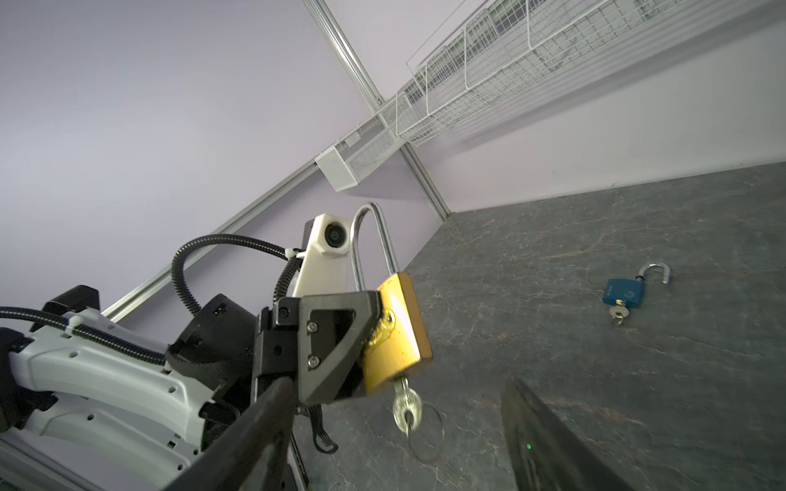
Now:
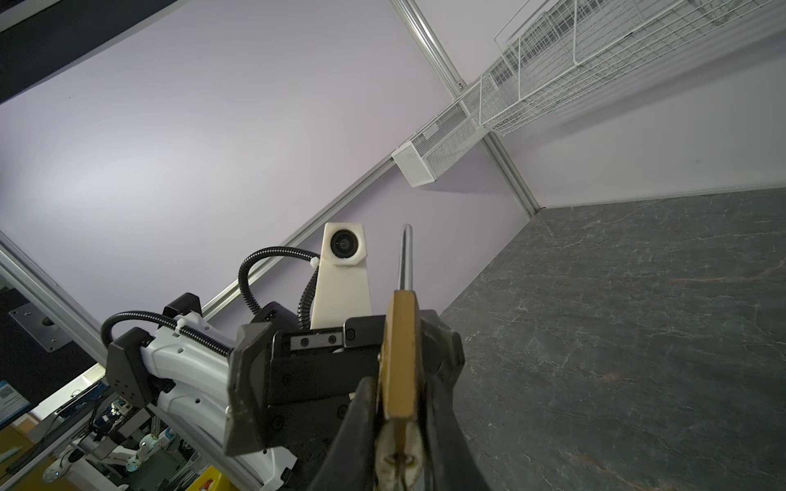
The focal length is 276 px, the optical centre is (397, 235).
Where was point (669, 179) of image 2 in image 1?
[538, 186]
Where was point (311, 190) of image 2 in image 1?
[227, 192]
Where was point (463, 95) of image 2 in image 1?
[382, 110]
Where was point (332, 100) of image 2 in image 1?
[250, 100]
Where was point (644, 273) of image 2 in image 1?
[523, 255]
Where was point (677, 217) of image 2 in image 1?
[543, 214]
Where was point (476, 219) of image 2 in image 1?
[397, 223]
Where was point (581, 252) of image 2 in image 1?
[481, 245]
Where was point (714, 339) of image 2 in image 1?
[565, 295]
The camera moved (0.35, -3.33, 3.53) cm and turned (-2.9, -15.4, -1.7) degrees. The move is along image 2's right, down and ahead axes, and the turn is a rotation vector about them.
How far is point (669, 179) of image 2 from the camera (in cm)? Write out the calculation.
Match in image 1: (538, 186)
Lens distortion: small
With the camera's turn undone = (538, 186) rotated by (2.9, 15.4, 1.7) degrees = (654, 166)
Parallax in x = 654 - 669 = -15 px
Pixels from centre = 654 - 397 = 257 px
Depth = (focal length * move right - pixels from centre * move ahead) / parallax = (276 * 0.35 - 257 * 3.53) / (-15) = (96.6 - 907.21) / (-15) = -810.61 / (-15) = 54.0 cm
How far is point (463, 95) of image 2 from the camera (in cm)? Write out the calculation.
Match in image 1: (382, 110)
Lens distortion: small, but non-square pixels can throw off triangulation
Estimated depth: about 75.1 cm
